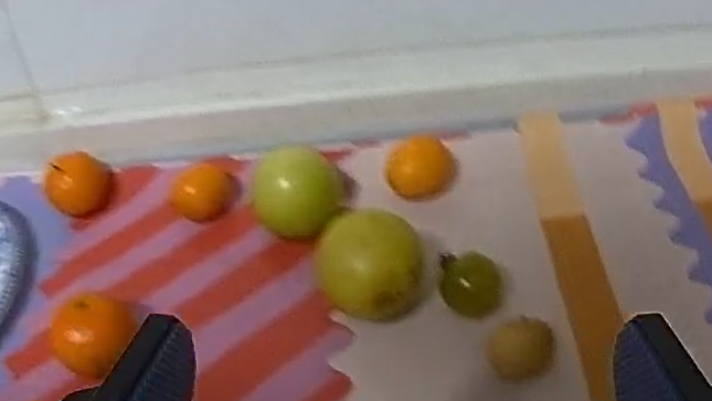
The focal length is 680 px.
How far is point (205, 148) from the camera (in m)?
0.42
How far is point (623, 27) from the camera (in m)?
0.40
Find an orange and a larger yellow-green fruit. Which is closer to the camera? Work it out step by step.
Orange: pixel (422, 165), depth: about 36.9 cm
Larger yellow-green fruit: pixel (367, 254), depth: about 28.8 cm
Comparison: 28.8 < 36.9
Answer: larger yellow-green fruit
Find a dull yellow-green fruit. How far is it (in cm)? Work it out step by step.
Position in the image: (519, 349)
Edges: (489, 361), (554, 336)
Apparent span = sqrt((554 - 489)^2 + (361 - 336)^2) = 70 px
True span: about 2.8 cm
Depth = focal length * true span / apparent span = 680 * 2.8 / 70 = 27.2 cm
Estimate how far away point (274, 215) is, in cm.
34.7
